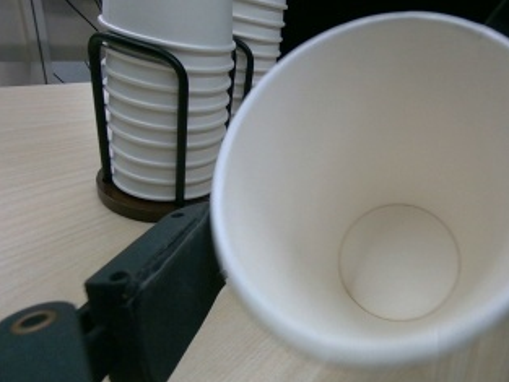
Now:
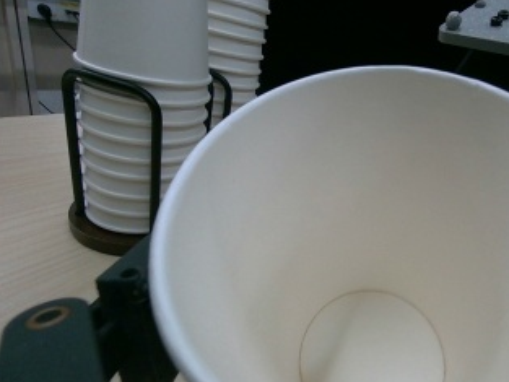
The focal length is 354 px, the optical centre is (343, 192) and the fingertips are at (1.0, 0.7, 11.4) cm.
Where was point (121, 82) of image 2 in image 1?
[147, 46]
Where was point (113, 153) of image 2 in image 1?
[139, 120]
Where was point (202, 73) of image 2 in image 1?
[226, 39]
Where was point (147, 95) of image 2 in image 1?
[173, 59]
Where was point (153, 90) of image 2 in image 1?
[179, 55]
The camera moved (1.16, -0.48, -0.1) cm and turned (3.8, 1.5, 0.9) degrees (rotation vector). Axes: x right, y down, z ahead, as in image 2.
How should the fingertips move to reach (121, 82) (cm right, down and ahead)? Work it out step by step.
Same point in image 1: (147, 46)
Lens distortion: small
Corrected for the turn = (147, 46) rotated by (-3.8, -1.5, -0.9) degrees = (138, 74)
Disparity in x = 138 - 121 = 17 px
Pixels from centre = 138 - 343 = -205 px
Depth = (focal length * move right - pixels from centre * move ahead) / disparity = (354 * 1.16 - (-205) * (-0.1)) / 17 = (410.64 - 20.5) / 17 = 390.14 / 17 = 22.9 cm
Right of the camera: about -14.5 cm
Down from the camera: about -7.2 cm
Offset = (right, down, depth) - fingertips = (-14.5, -7.2, 22.9) - (1.0, 0.7, 11.4) = (-15.5, -7.9, 11.5) cm
Between the fingers? no
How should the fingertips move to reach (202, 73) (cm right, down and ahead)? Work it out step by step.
Same point in image 1: (226, 39)
Lens distortion: small
Corrected for the turn = (226, 39) rotated by (-3.8, -1.5, -0.9) degrees = (217, 67)
Disparity in x = 217 - 202 = 15 px
Pixels from centre = 217 - 343 = -126 px
Depth = (focal length * move right - pixels from centre * move ahead) / disparity = (354 * 1.16 - (-126) * (-0.1)) / 15 = (410.64 - 12.6) / 15 = 398.04 / 15 = 26.5 cm
Right of the camera = (x - centre x) * depth / focal length = (202 - 343) * 26.5 / 354 = -10.6 cm
Down from the camera = (y - centre y) * depth / focal length = (73 - 192) * 26.5 / 354 = -8.9 cm
Offset = (right, down, depth) - fingertips = (-10.6, -8.9, 26.5) - (1.0, 0.7, 11.4) = (-11.6, -9.6, 15.1) cm
Between the fingers? no
